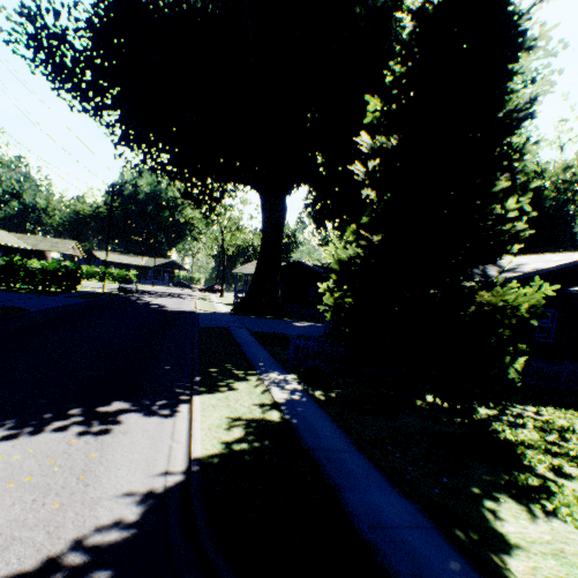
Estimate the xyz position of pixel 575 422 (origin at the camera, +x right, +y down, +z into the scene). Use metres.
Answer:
(8.54, 4.09, 11.58)

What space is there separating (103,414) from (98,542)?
153 inches

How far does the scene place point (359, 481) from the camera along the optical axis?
5879 millimetres

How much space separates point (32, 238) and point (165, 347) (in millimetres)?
57359

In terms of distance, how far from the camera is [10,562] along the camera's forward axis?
3320 mm

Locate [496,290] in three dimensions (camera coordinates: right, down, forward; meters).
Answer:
(5.33, 0.09, 10.05)

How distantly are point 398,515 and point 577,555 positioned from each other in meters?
2.34

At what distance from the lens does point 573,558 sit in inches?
194

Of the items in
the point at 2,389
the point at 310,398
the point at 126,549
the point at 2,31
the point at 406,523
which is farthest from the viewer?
the point at 2,31

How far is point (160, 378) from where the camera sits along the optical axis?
10.4 meters

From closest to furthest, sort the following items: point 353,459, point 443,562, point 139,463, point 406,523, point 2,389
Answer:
point 443,562 → point 406,523 → point 139,463 → point 353,459 → point 2,389

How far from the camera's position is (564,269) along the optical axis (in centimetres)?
1932

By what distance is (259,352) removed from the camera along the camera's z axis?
16.1 m

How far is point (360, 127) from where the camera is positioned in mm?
27520

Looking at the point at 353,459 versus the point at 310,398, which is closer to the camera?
the point at 353,459

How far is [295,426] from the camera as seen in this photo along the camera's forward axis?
311 inches

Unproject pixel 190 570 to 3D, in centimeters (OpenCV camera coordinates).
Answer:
(-103, 294, 359)

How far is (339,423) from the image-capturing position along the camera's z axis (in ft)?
27.6

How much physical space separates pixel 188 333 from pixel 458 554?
16.8 metres

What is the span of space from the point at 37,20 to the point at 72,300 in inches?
827

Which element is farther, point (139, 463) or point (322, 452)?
point (322, 452)

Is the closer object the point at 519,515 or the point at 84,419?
the point at 519,515

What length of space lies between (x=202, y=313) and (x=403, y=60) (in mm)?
24799
